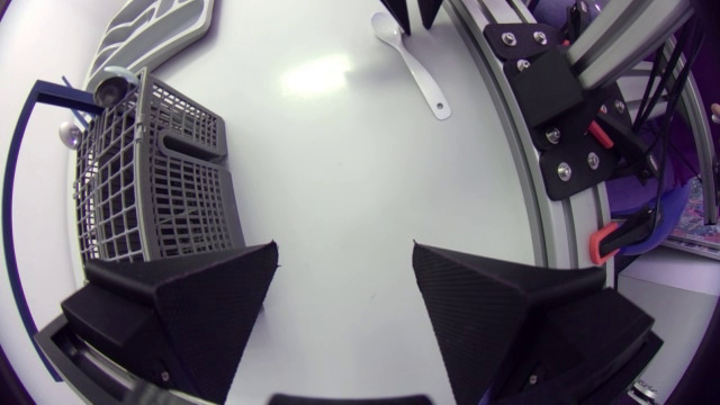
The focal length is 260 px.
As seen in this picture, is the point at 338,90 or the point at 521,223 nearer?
the point at 521,223

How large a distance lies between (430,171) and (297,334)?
19.4cm

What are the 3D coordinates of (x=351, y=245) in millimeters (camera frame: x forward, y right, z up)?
(212, 2, -53)

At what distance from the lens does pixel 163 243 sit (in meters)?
0.130

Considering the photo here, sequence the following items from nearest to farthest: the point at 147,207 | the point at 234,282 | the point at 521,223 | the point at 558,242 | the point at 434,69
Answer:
the point at 234,282 → the point at 147,207 → the point at 558,242 → the point at 521,223 → the point at 434,69

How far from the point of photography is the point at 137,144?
0.122 m

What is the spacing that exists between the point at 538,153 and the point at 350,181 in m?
0.158

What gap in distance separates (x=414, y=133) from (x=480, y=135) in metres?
0.062

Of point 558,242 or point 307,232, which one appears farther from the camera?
point 307,232

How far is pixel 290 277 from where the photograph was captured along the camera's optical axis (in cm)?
21.7

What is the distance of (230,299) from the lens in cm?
6.6

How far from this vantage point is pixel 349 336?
0.202 meters

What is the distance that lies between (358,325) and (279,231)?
0.367 feet

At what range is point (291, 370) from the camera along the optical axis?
0.206m

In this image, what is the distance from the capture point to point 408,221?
206 mm

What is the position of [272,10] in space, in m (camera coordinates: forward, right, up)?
(0.260, -0.098, 0.220)

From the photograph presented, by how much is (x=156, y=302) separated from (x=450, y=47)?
0.280m

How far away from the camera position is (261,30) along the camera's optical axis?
0.258 meters

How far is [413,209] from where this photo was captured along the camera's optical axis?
207mm

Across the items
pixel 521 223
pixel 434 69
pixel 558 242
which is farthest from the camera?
pixel 434 69

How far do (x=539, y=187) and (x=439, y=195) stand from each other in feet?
0.284

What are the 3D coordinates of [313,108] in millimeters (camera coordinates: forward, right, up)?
(232, -34, 71)
